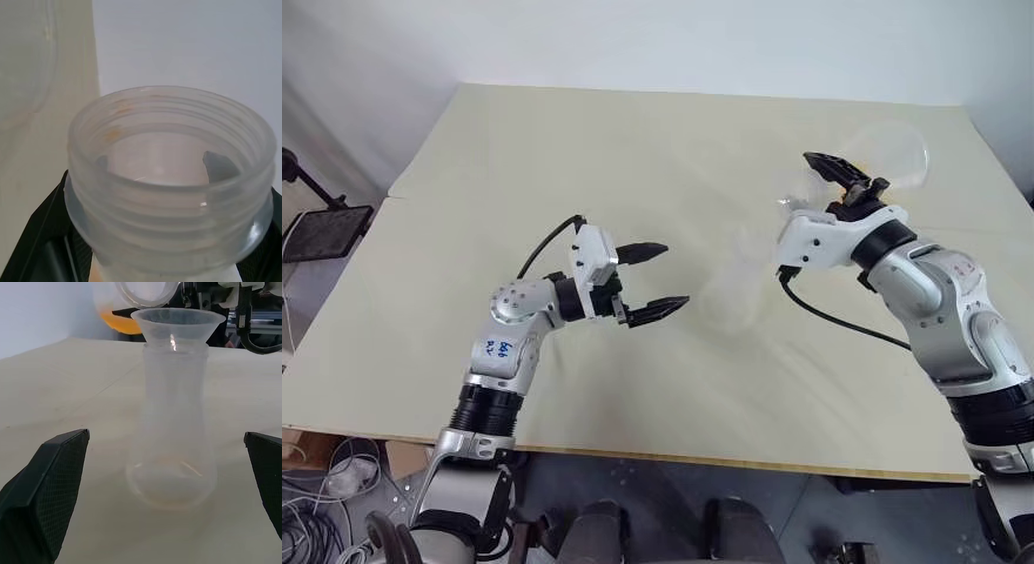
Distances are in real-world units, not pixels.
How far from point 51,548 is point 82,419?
0.285 m

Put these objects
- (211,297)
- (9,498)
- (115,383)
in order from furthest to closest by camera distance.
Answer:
(115,383), (211,297), (9,498)

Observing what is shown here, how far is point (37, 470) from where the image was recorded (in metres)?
0.065

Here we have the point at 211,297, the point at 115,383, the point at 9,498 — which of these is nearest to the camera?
the point at 9,498

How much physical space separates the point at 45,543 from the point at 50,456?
2.4 cm

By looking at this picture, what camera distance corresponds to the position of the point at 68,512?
3.01 inches

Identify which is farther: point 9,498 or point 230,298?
point 230,298

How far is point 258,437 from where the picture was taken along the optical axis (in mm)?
89

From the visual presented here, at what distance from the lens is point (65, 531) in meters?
0.075

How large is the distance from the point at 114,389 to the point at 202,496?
288 millimetres

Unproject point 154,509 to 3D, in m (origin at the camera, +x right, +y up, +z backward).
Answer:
(0.011, -0.074, -0.197)

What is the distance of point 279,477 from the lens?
0.075 metres

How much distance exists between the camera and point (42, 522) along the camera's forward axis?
0.062 meters

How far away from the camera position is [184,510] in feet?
0.638

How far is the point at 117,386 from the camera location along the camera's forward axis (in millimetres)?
447

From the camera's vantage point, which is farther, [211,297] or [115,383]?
[115,383]

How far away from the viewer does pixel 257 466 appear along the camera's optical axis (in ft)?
0.295

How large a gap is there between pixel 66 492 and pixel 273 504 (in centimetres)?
7.0

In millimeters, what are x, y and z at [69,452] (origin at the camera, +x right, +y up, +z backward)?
(-24, -10, -79)

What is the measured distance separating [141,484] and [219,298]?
19.4cm

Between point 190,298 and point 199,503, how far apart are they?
0.190 m

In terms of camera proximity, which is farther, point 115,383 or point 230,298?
point 115,383

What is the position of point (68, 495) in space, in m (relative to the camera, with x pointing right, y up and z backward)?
(-0.024, -0.024, -0.077)
